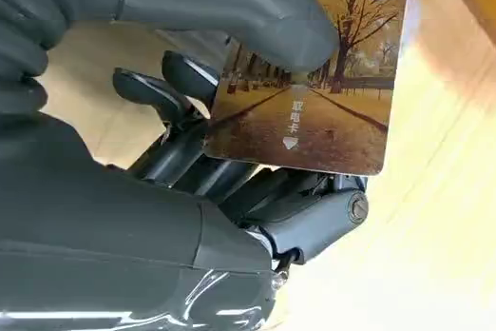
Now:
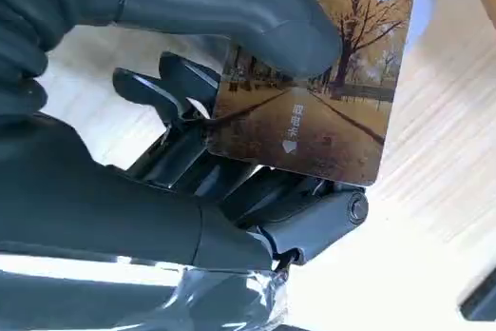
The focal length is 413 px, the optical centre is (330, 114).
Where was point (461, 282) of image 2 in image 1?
out of view
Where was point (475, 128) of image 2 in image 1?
[491, 133]
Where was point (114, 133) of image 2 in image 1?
hidden
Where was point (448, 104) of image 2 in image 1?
[464, 111]
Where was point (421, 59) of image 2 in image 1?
[434, 71]
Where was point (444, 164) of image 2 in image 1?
[472, 172]
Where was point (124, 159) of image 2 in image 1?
hidden
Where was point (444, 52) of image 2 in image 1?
[451, 64]
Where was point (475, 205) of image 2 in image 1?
out of view
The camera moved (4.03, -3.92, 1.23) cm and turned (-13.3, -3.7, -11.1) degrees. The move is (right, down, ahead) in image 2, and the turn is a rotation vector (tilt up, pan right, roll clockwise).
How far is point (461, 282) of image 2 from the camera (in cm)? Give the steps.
Same point in image 1: out of view, so can't triangulate
Depth by eye ≈ 37.2 cm
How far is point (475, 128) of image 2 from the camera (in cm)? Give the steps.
Same point in image 1: (491, 133)
Lens distortion: small
Corrected for the turn = (491, 133) rotated by (13.3, 3.7, 11.1) degrees = (526, 71)
Disparity in y = 71 - 128 = -57 px
Pixels from centre = 71 - 114 = -43 px
Depth = (focal length × move down - pixels from centre × move ahead) / disparity = (413 × (-3.92) - (-43) × 1.23) / (-57) = (-1618.96 - (-52.89)) / (-57) = -1566.07 / (-57) = 27.5 cm
